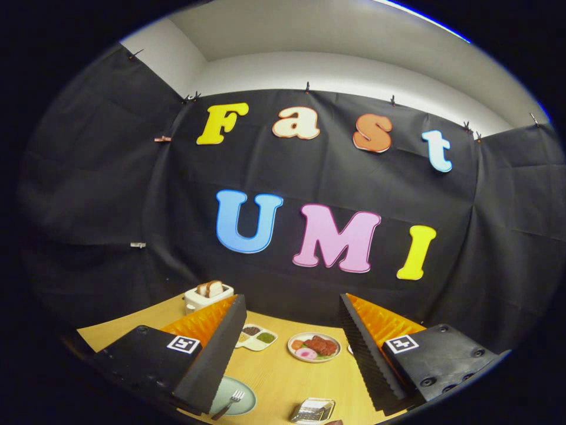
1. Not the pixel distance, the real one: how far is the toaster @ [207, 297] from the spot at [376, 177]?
Around 92.4 cm.
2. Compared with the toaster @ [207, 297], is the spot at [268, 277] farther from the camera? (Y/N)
Y.
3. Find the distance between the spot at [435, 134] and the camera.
I'd estimate 70.6 cm.
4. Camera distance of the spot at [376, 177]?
Around 78.3 cm.
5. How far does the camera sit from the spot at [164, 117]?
Maybe 102.8 cm.
